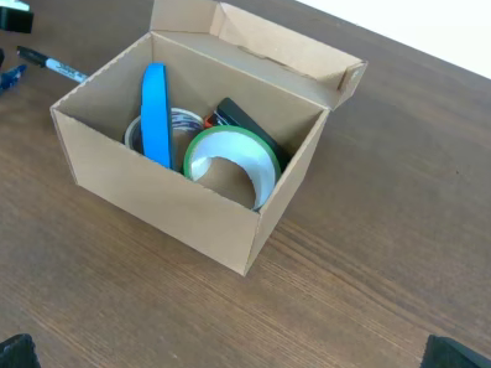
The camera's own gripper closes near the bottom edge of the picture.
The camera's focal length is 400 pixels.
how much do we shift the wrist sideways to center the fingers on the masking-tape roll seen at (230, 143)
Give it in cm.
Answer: left 0.5cm
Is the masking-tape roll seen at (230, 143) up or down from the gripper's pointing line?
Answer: down
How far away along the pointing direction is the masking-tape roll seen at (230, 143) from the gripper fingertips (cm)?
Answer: roughly 29.4cm
